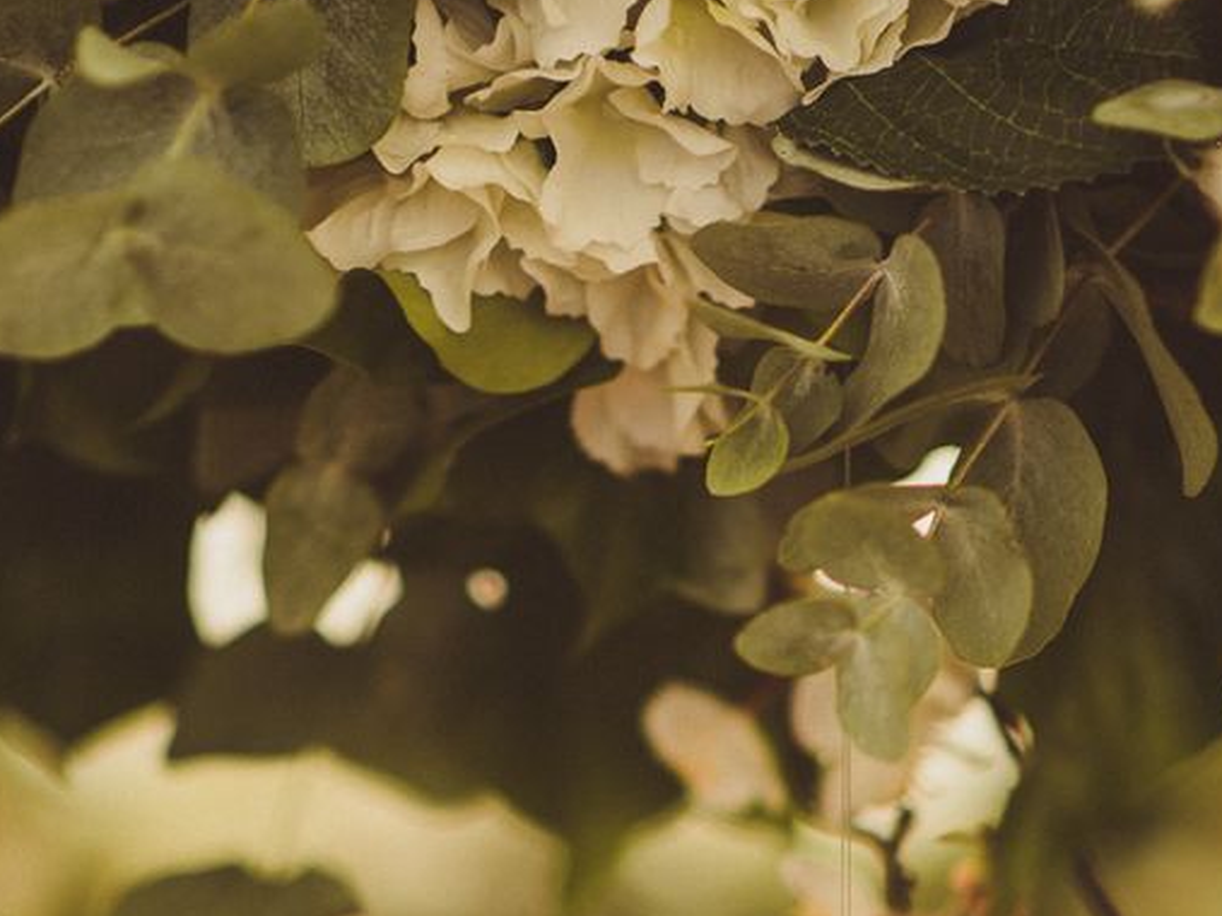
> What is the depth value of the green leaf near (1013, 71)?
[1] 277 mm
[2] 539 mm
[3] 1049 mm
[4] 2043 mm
2
